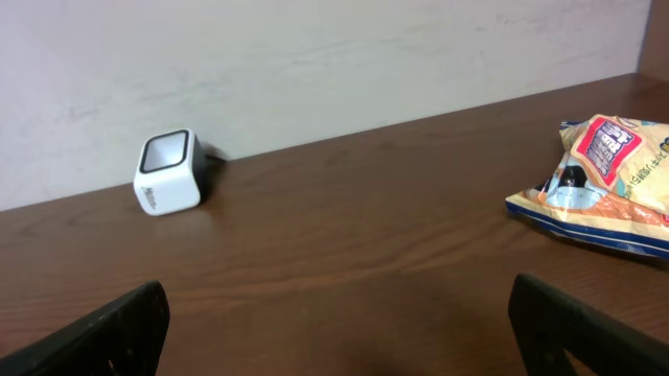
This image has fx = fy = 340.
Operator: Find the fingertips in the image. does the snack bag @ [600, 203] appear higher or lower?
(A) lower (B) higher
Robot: (B) higher
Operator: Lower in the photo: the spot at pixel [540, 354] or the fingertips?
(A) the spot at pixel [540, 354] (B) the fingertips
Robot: (A) the spot at pixel [540, 354]
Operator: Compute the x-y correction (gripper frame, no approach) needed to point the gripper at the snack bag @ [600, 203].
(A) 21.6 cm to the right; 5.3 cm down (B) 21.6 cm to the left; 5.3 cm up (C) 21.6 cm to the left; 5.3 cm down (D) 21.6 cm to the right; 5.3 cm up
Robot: (A) 21.6 cm to the right; 5.3 cm down
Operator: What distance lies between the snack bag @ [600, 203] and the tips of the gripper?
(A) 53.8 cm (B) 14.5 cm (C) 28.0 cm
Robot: (C) 28.0 cm
